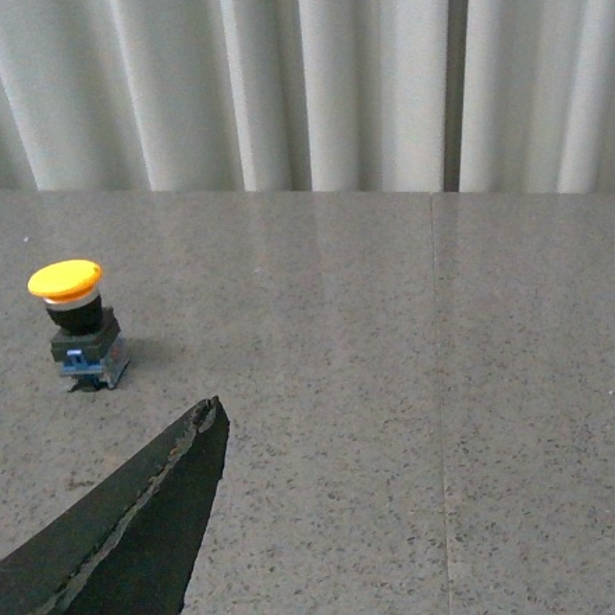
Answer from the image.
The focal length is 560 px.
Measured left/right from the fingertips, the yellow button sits twenty centimetres to the left.
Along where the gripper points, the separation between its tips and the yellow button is twenty centimetres.
